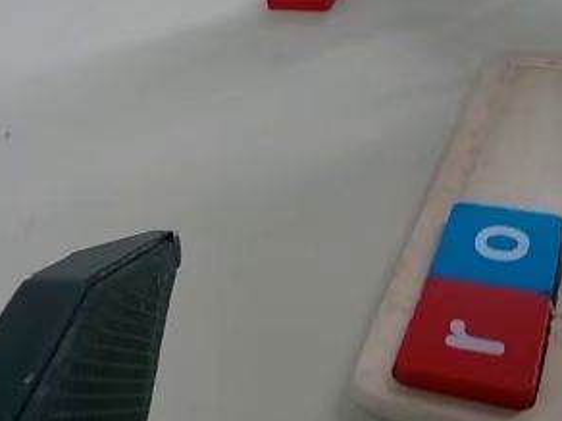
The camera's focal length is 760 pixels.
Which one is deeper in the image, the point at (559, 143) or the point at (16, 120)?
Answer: Of the two, the point at (16, 120) and the point at (559, 143), the farther is the point at (16, 120).
